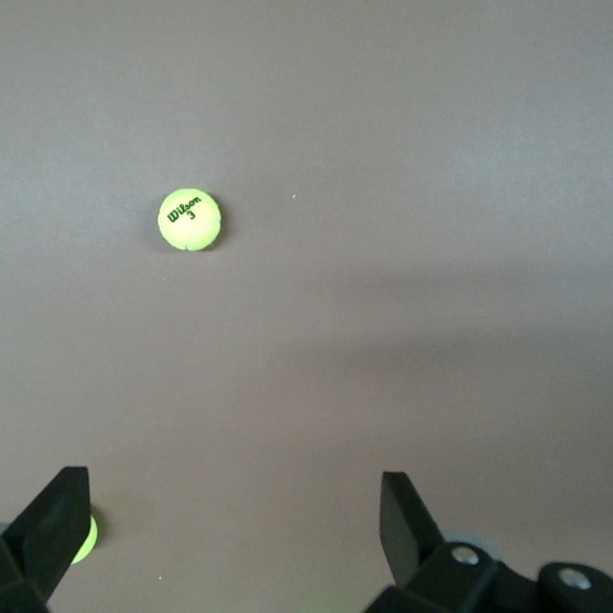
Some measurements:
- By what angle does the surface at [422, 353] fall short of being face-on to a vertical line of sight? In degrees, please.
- around 0 deg
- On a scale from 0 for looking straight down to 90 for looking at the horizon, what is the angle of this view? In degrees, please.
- around 10 deg
